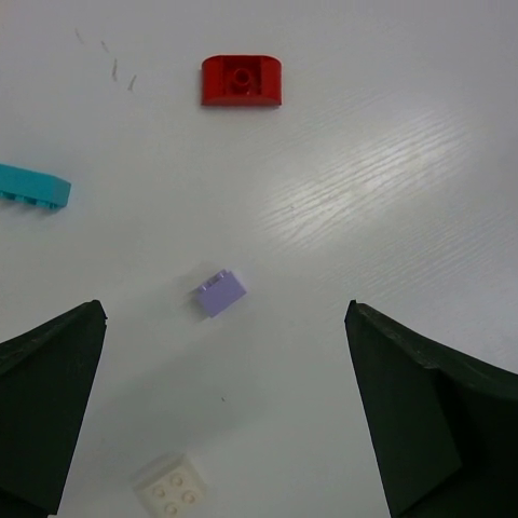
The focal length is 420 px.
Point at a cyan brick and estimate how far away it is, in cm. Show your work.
Pixel: (17, 183)
Edges: (13, 200), (21, 168)
Size in pixels = sqrt((21 - 13)^2 + (200 - 168)^2) = 33 px
Physical size ≈ 2.5 cm
Distance = focal length * physical size / size in pixels = 420 * 2.5 / 33 = 31.8 cm
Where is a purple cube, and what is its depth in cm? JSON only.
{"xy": [219, 292], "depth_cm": 30.6}
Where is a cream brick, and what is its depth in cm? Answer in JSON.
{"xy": [172, 487], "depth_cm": 31.8}
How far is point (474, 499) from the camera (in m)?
0.074
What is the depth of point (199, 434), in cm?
33.4
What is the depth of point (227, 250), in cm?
33.5
